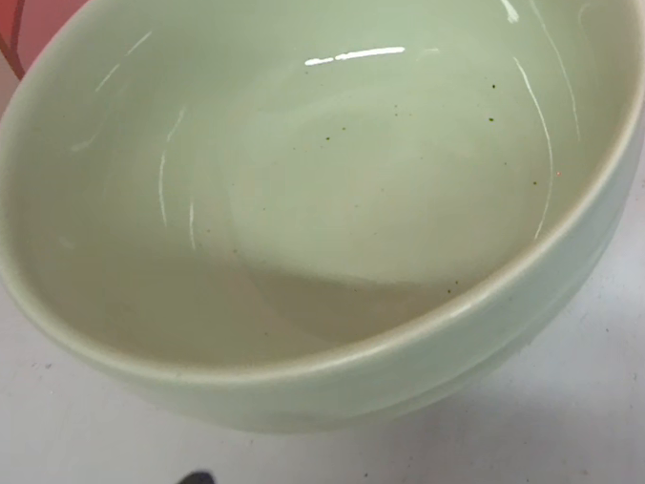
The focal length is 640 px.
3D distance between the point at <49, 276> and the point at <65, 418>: 7.5 cm
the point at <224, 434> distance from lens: 19.8 cm
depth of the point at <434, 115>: 23.1 cm
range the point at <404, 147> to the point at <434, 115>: 1.6 cm
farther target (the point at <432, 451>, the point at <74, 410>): the point at <74, 410>
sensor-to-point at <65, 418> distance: 22.0 cm
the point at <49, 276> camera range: 15.7 cm
